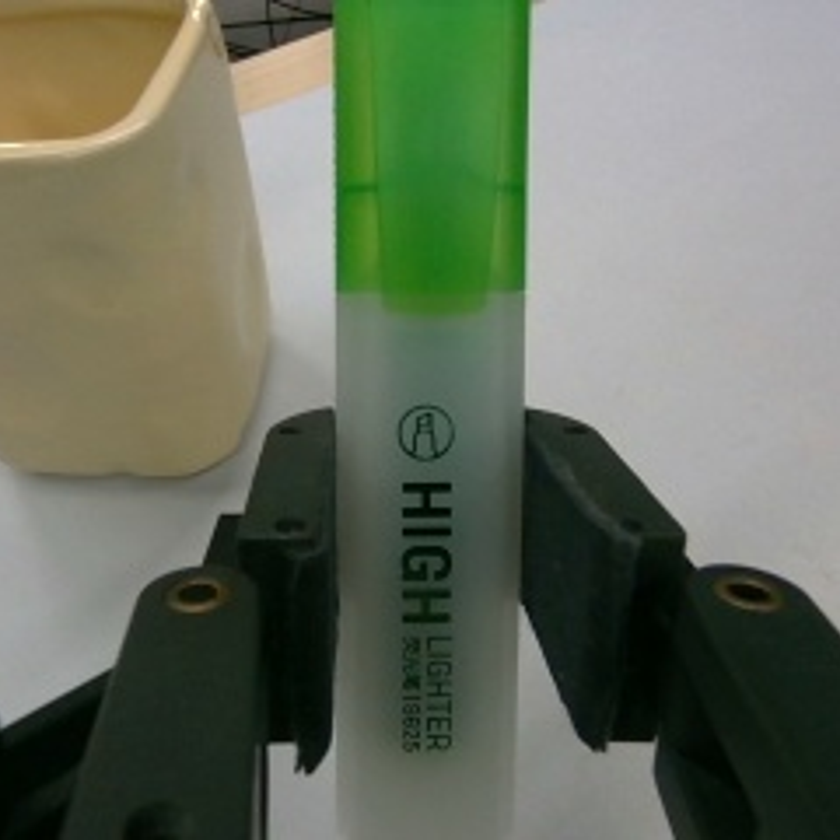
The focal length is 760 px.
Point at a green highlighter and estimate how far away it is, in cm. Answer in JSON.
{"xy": [428, 54], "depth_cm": 8.1}
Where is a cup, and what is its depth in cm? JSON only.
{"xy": [12, 148], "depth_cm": 14.3}
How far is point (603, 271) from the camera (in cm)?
29.9
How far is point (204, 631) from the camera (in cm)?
6.5
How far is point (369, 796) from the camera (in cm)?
9.6
